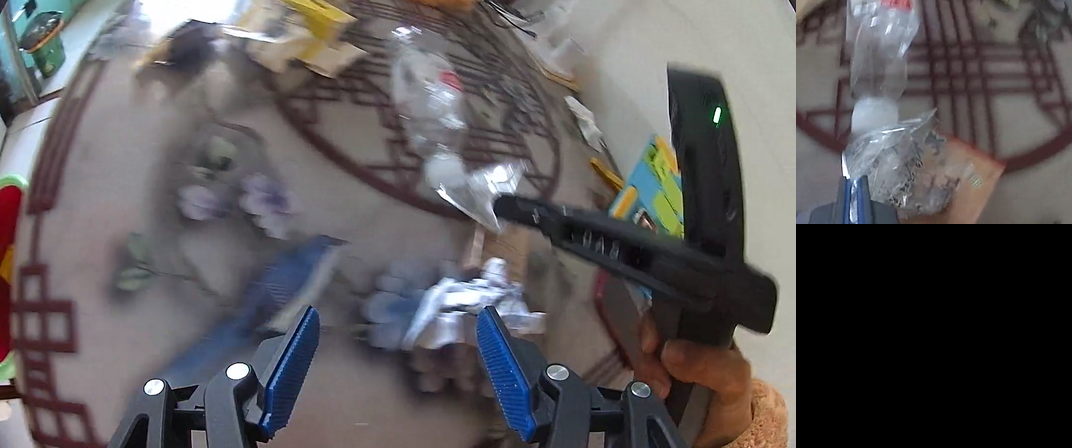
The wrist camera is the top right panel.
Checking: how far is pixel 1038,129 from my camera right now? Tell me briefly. Around 20.5 centimeters.
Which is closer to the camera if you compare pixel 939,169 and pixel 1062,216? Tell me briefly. The nearer one is pixel 939,169.
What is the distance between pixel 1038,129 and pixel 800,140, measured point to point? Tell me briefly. Roughly 19.6 centimeters in a straight line.
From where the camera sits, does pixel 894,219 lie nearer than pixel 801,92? yes
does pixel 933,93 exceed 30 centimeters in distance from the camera no
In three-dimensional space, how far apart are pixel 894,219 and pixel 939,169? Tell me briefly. About 6.5 centimeters apart.
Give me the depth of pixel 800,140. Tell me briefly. Its depth is about 18.7 centimeters.
